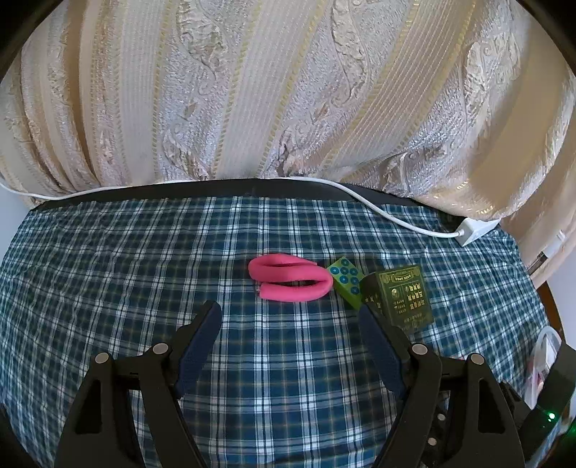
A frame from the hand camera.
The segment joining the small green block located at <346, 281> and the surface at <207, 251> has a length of 15.7 centimetres.
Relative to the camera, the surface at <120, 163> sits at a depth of 27.0 centimetres.
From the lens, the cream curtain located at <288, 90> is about 22.1 centimetres away.
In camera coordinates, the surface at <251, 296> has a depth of 21.5 centimetres.
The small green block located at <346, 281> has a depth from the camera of 22.1 centimetres.
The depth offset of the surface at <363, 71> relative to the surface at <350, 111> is -4.5 centimetres.
